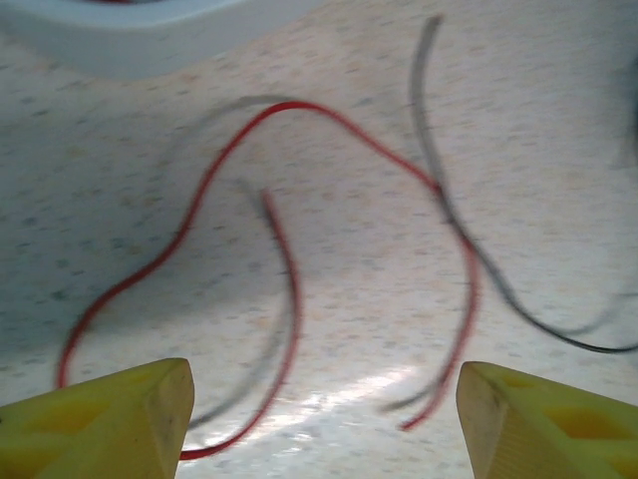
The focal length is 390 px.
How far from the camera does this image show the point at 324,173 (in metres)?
0.181

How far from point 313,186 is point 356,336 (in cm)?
7.3

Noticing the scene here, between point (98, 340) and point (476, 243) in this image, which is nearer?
point (98, 340)

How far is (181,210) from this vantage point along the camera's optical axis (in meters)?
0.158

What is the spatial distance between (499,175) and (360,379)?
0.137m

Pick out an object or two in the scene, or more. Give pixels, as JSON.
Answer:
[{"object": "red cable", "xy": [290, 105]}]

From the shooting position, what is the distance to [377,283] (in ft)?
0.617

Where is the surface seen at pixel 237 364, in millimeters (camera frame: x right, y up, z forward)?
(-34, -53, 163)

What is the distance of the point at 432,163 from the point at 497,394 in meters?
0.149

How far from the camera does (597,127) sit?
25.0 cm

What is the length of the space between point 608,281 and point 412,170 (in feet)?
0.528

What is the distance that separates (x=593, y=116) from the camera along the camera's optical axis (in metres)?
0.250

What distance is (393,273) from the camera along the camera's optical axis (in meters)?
0.192

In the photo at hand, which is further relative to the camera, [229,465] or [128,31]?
[229,465]

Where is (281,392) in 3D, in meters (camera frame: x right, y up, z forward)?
(-0.016, -0.067, 0.169)

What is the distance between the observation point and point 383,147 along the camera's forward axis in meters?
0.192

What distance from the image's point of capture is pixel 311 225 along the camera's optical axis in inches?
6.99

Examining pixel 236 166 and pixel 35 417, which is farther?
pixel 236 166
